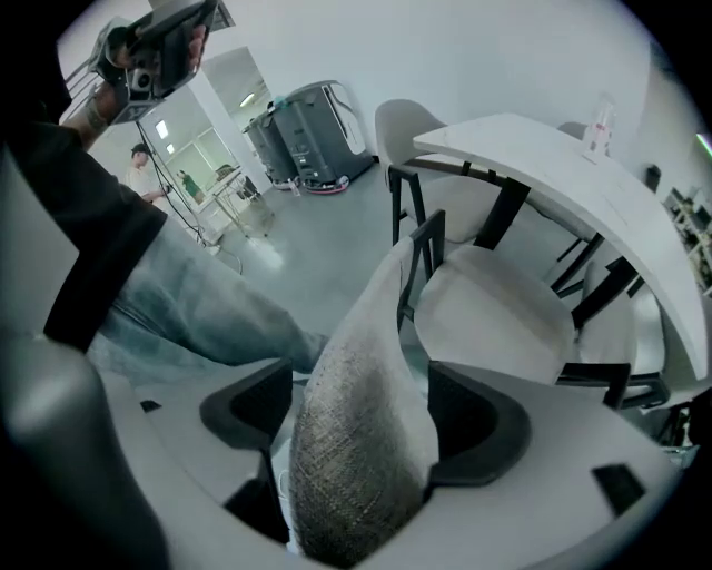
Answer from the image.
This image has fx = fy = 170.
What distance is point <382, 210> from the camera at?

4.1ft.

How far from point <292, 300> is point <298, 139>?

4.7ft.

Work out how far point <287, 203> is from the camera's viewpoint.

5.8ft.

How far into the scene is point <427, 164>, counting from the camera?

5.0ft.

